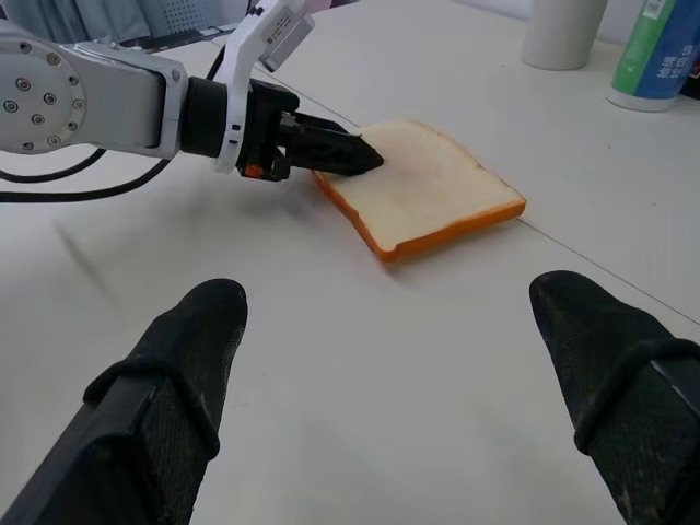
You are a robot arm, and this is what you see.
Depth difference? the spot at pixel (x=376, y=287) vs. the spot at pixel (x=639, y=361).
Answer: about 211 mm
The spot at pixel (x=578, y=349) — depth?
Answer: about 80 mm
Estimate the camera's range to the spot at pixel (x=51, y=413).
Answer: about 220 mm
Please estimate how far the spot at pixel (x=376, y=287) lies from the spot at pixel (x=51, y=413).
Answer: about 191 mm
